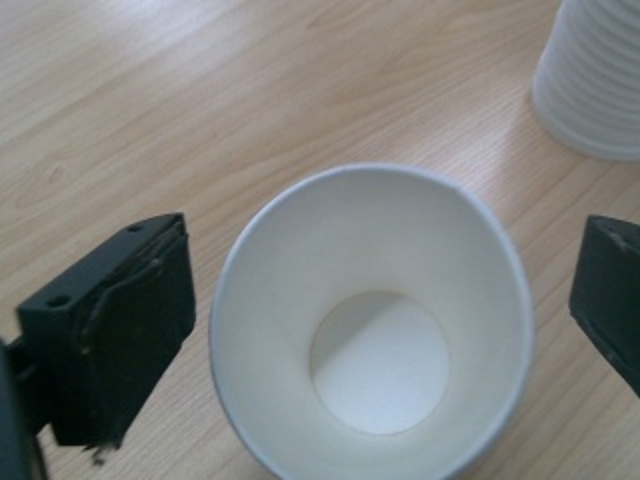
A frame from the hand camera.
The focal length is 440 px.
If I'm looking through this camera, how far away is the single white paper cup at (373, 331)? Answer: Roughly 17.0 centimetres.
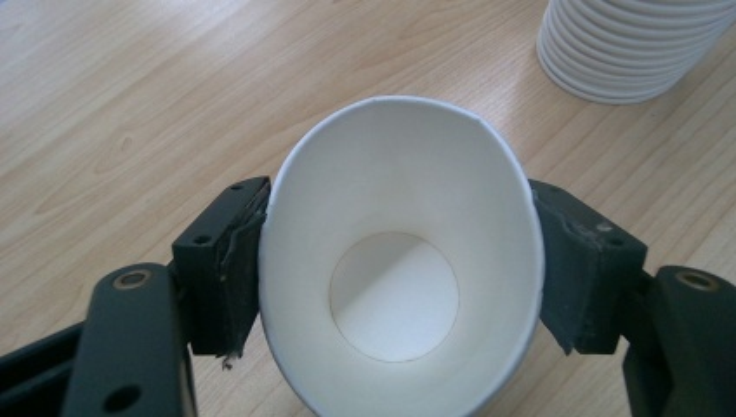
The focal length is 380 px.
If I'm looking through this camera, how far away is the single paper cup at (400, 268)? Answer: Roughly 14.3 centimetres.
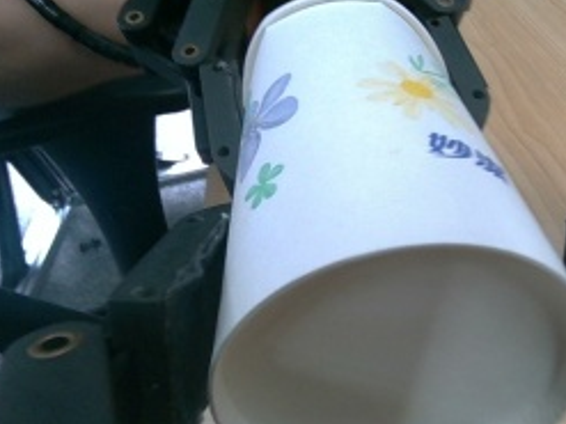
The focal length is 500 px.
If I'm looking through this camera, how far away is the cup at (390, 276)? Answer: Roughly 6.5 centimetres.
